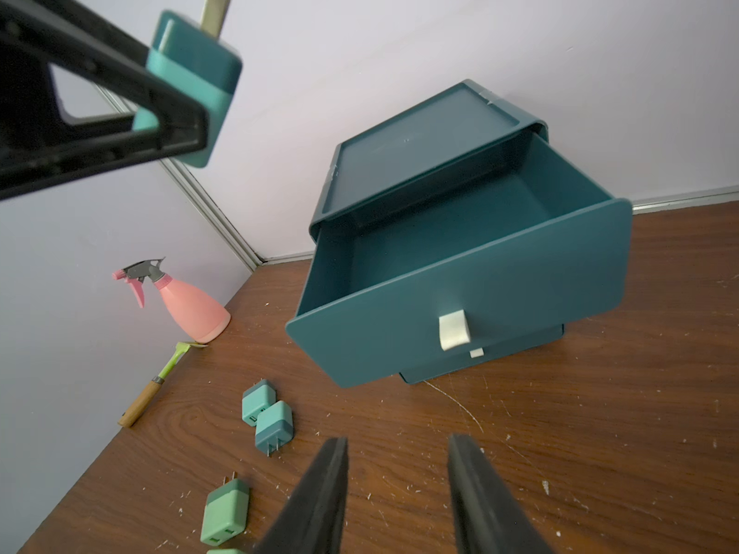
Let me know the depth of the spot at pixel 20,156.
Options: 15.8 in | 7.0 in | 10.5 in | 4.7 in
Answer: 4.7 in
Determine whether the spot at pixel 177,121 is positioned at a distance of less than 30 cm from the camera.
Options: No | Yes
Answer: Yes
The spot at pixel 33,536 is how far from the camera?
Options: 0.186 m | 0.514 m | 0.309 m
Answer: 0.514 m
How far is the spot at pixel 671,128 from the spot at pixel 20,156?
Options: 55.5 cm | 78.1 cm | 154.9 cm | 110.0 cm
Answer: 55.5 cm
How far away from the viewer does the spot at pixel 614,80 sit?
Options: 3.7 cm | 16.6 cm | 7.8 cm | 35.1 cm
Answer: 35.1 cm
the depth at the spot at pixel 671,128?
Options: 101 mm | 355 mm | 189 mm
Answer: 355 mm
